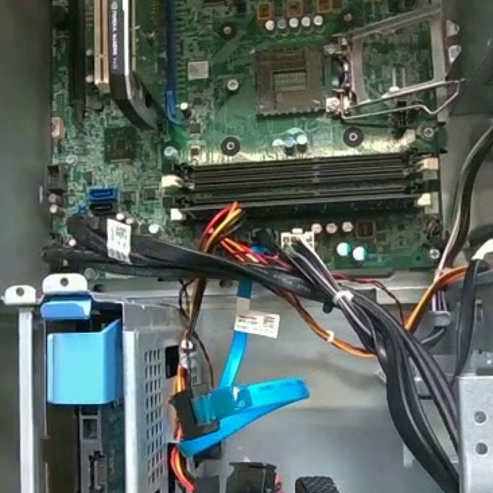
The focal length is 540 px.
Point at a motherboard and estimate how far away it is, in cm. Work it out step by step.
Pixel: (275, 90)
Endpoints: (53, 111), (441, 121)
Size in pixels = √((441 - 53)² + (121 - 111)²) = 388 px
True size ≈ 24.5 cm
Depth = focal length × true size / size in pixels = 540 × 24.5 / 388 = 34.1 cm
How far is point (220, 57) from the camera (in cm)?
33.7
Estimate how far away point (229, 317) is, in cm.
34.0
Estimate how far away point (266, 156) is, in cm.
33.1
